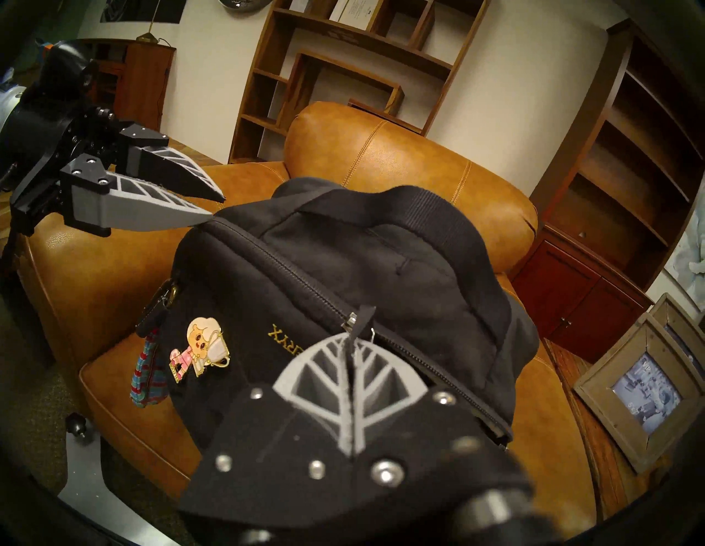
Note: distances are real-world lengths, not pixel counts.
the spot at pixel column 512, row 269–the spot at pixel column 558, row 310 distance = 0.38 m
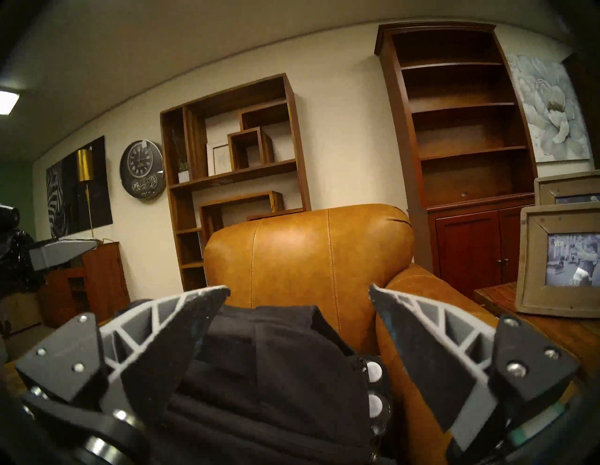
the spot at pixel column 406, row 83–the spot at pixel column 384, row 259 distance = 1.52 m
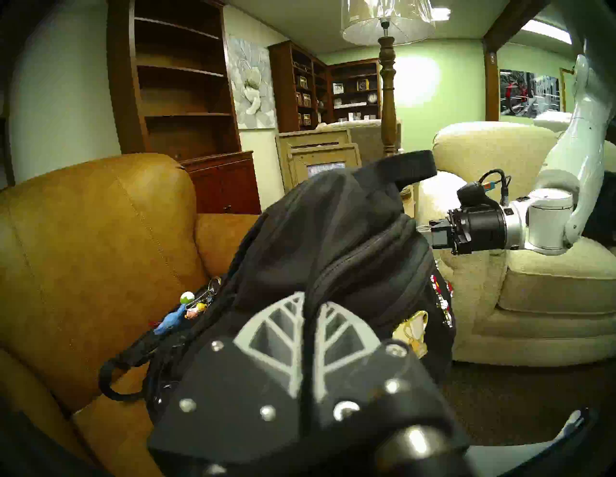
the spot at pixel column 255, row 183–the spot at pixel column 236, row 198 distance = 0.29 m
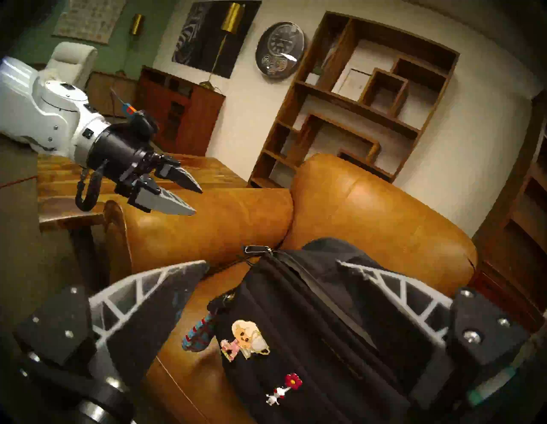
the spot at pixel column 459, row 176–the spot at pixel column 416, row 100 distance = 0.67 m
